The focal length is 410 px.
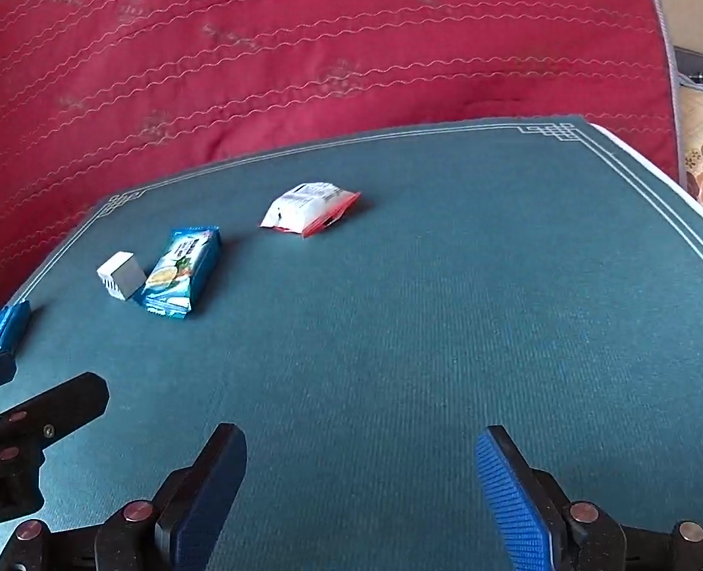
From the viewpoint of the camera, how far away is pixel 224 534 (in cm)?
14.7

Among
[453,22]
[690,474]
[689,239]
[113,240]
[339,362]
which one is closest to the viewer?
[690,474]

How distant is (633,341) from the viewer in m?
0.18

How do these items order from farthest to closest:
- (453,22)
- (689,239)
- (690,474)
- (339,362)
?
(453,22) → (689,239) → (339,362) → (690,474)

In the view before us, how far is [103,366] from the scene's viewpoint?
0.26 meters

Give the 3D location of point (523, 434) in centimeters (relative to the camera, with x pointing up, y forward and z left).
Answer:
(-6.5, 16.1, -7.7)

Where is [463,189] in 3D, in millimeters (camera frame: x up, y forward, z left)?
(90, 357, -102)

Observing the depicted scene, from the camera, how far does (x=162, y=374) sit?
0.24m

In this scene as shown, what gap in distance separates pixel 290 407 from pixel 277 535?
2.73 inches

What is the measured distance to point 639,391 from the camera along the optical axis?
0.525 ft

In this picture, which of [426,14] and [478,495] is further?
[426,14]

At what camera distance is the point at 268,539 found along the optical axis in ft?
0.47

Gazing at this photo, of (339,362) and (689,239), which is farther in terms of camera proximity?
(689,239)

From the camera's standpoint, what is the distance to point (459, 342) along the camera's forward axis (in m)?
0.21

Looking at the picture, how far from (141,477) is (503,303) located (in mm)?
228

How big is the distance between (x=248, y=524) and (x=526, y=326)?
0.578ft

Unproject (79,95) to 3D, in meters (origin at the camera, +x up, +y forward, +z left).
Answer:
(0.355, 0.552, 0.484)

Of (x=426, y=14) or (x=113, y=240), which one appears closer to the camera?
(x=113, y=240)

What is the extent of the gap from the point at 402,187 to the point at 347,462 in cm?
27.9

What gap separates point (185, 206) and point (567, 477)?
18.81 inches

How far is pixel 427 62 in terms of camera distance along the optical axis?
1.818 feet

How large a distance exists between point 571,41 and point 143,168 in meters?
0.77

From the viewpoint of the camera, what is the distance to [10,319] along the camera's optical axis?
1.019 feet
